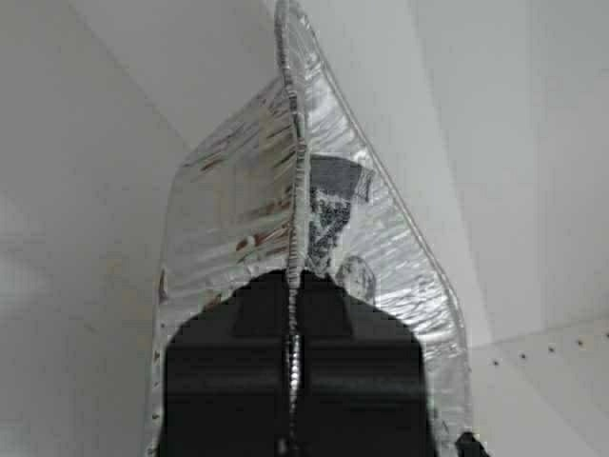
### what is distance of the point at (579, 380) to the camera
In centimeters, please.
75.2 centimeters

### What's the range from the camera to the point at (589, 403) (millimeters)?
736 millimeters

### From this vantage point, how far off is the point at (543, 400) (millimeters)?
751 millimeters

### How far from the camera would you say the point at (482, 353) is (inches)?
31.6 inches

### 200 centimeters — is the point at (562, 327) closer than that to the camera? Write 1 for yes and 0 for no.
1

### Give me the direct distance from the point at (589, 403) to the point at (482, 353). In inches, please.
5.3 inches

